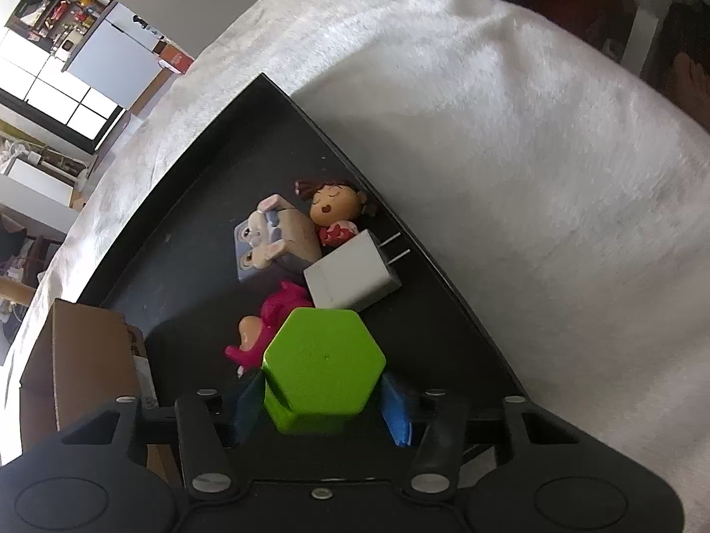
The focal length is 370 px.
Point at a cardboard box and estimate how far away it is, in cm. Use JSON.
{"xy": [82, 363], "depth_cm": 23.4}
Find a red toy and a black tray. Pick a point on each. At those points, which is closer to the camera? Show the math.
Red toy: pixel (257, 332), depth ≈ 20.7 cm
Black tray: pixel (168, 273), depth ≈ 33.9 cm
Comparison: 20.7 < 33.9
Closer to the camera: red toy
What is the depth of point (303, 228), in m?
0.22
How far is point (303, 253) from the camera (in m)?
0.21
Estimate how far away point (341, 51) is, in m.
0.30
